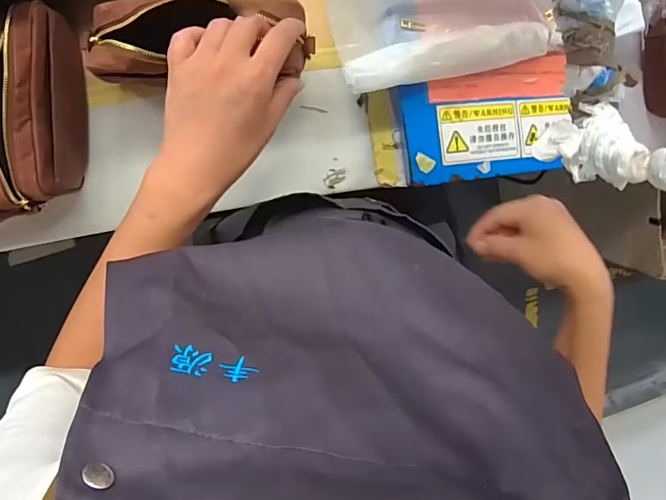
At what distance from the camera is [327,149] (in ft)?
1.695

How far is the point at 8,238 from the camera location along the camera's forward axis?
0.484 meters

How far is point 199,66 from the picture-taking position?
1.064 feet

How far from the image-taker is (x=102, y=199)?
49.7cm

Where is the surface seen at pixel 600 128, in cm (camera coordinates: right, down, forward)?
(19.6, -8.5, 32.2)

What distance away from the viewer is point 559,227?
0.409 m

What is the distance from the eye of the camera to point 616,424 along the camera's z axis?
1340 millimetres

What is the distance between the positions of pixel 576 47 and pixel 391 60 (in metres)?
0.173

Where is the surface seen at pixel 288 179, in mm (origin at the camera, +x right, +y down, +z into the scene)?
(-46, -73, 521)

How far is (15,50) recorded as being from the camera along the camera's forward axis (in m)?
0.346

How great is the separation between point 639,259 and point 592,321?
0.492 meters

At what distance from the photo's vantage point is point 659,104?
0.506 meters

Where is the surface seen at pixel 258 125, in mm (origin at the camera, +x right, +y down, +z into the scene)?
(-51, -87, 343)

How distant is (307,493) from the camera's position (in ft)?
0.546
